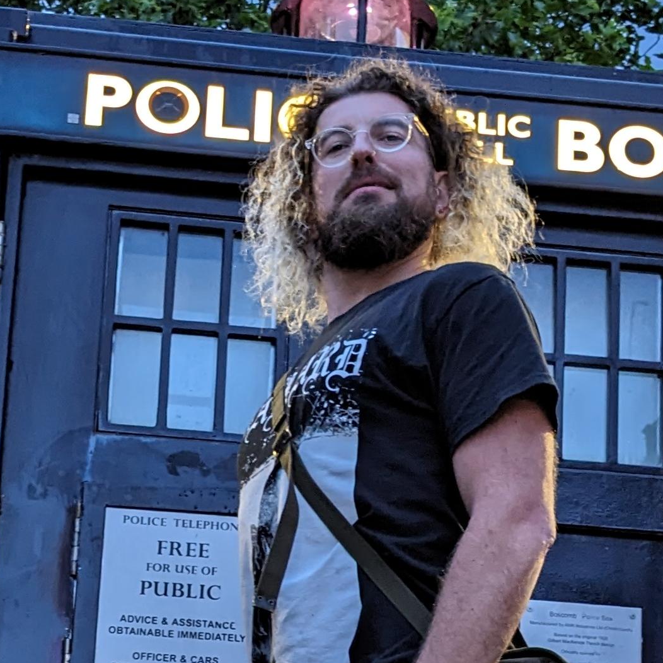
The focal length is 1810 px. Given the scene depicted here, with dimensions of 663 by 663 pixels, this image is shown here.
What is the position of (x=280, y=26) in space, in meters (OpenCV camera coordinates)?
(-0.14, -0.82, 4.89)

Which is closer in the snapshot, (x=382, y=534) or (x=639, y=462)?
(x=382, y=534)

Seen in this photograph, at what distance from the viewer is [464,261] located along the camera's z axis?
8.59 feet

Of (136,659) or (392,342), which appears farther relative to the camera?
(136,659)

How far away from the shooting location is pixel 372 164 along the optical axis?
264 cm

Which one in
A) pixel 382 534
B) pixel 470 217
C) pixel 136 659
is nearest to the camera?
pixel 382 534

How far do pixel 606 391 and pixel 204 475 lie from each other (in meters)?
0.96

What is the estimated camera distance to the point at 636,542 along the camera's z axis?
405 centimetres

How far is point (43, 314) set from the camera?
4.01 metres

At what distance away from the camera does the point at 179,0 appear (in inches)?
469

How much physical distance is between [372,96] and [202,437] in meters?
1.41

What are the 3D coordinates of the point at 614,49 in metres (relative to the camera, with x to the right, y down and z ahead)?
(1.96, -1.96, 12.52)

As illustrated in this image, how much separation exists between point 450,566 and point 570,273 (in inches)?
85.2

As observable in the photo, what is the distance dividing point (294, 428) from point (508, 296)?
35 cm

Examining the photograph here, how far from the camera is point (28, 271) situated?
4033 millimetres

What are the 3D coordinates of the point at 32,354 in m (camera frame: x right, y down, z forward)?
(-0.66, 0.05, 3.99)

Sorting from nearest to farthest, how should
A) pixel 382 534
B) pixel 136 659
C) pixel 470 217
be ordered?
1. pixel 382 534
2. pixel 470 217
3. pixel 136 659

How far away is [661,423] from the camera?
4168 mm

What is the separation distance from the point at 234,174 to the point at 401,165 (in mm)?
1529

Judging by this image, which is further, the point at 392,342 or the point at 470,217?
the point at 470,217

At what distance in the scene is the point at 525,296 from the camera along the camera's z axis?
4231 mm

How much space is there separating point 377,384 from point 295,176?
0.79m

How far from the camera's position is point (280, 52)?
13.8 feet
